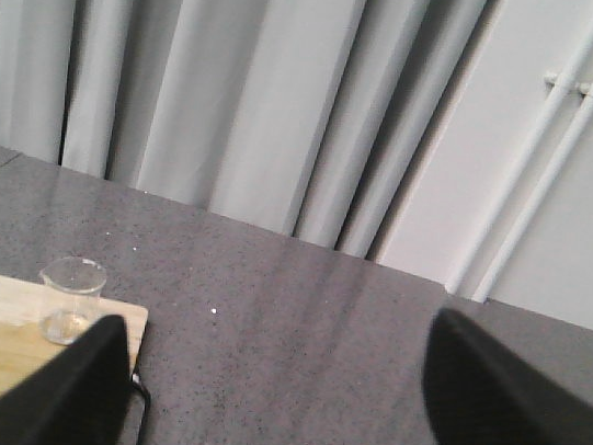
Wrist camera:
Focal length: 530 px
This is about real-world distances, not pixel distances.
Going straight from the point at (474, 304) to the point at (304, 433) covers 17.4in.
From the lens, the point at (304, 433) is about 19.4in away.
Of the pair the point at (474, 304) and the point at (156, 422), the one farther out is the point at (474, 304).
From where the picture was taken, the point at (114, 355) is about 4.0in away.
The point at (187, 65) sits 28.4in from the camera.
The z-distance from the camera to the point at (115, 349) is 4.1in.
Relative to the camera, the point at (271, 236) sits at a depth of 32.0in.
